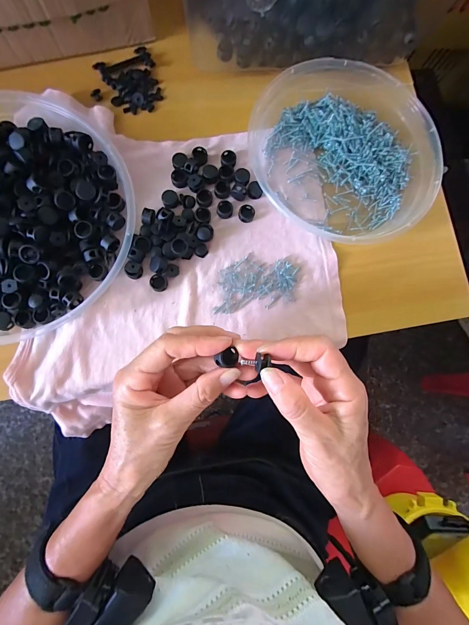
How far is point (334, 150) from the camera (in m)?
0.30
